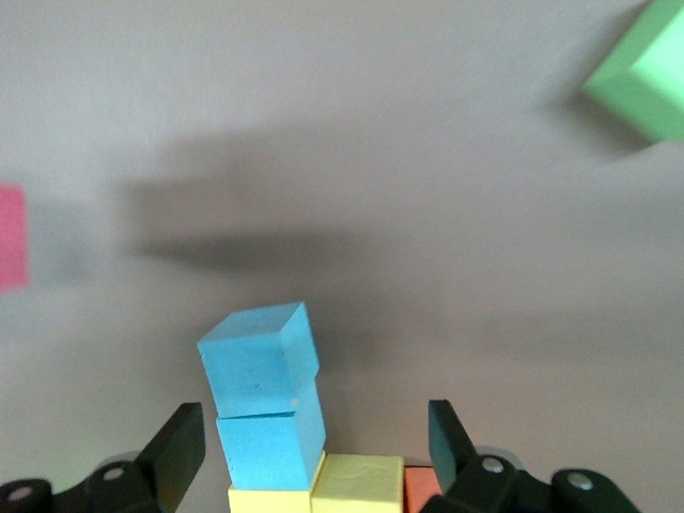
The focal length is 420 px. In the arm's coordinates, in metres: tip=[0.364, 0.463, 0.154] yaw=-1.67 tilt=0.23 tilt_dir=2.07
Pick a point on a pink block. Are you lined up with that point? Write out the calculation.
Pink block: at (13, 203)
Spot straight below the gripper: (367, 286)
Gap right in the picture ≈ -0.302 m
Gap up in the picture ≈ 0.061 m
Picture right, in the arm's axes = (cos(yaw), sin(yaw)) = (cos(-1.67), sin(-1.67)) = (-0.099, -0.995)
Picture up, in the arm's axes = (-sin(yaw), cos(yaw)) = (0.995, -0.099)
Move = gap right · picture right + gap up · picture up = -0.302 · (-0.099, -0.995) + 0.061 · (0.995, -0.099) = (0.091, 0.294) m
New position = tip + move = (0.364, 0.463) + (0.091, 0.294) = (0.455, 0.757) m
Distance to move = √(0.091² + 0.294²) = 0.308 m
Lined up (within 0.02 m)? 0.308 ≥ 0.02, so no
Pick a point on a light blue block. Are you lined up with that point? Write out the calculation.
Light blue block: at (260, 360)
Spot straight below the gripper: (367, 286)
Gap right in the picture ≈ -0.064 m
Gap up in the picture ≈ -0.035 m
Picture right, in the arm's axes = (cos(yaw), sin(yaw)) = (cos(-1.67), sin(-1.67)) = (-0.099, -0.995)
Picture up, in the arm's axes = (-sin(yaw), cos(yaw)) = (0.995, -0.099)
Move = gap right · picture right + gap up · picture up = -0.064 · (-0.099, -0.995) + (-0.035) · (0.995, -0.099) = (-0.028, 0.067) m
New position = tip + move = (0.364, 0.463) + (-0.028, 0.067) = (0.336, 0.530) m
Distance to move = √((-0.028)² + 0.067²) = 0.073 m
Lined up (within 0.02 m)? 0.073 ≥ 0.02, so no
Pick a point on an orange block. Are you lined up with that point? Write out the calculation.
Orange block: at (421, 485)
Spot straight below the gripper: (367, 286)
Gap right in the picture ≈ 0.047 m
Gap up in the picture ≈ -0.155 m
Picture right, in the arm's axes = (cos(yaw), sin(yaw)) = (cos(-1.67), sin(-1.67)) = (-0.099, -0.995)
Picture up, in the arm's axes = (-sin(yaw), cos(yaw)) = (0.995, -0.099)
Move = gap right · picture right + gap up · picture up = 0.047 · (-0.099, -0.995) + (-0.155) · (0.995, -0.099) = (-0.159, -0.031) m
New position = tip + move = (0.364, 0.463) + (-0.159, -0.031) = (0.205, 0.432) m
Distance to move = √((-0.159)² + (-0.031)²) = 0.162 m
Lined up (within 0.02 m)? 0.162 ≥ 0.02, so no
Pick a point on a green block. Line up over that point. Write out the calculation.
Green block: at (637, 82)
Spot straight below the gripper: (367, 286)
Gap right in the picture ≈ 0.146 m
Gap up in the picture ≈ 0.132 m
Picture right, in the arm's axes = (cos(yaw), sin(yaw)) = (cos(-1.67), sin(-1.67)) = (-0.099, -0.995)
Picture up, in the arm's axes = (-sin(yaw), cos(yaw)) = (0.995, -0.099)
Move = gap right · picture right + gap up · picture up = 0.146 · (-0.099, -0.995) + 0.132 · (0.995, -0.099) = (0.117, -0.158) m
New position = tip + move = (0.364, 0.463) + (0.117, -0.158) = (0.481, 0.305) m
Distance to move = √(0.117² + (-0.158)²) = 0.197 m
Lined up already (within 0.02 m)? 0.197 ≥ 0.02, so no
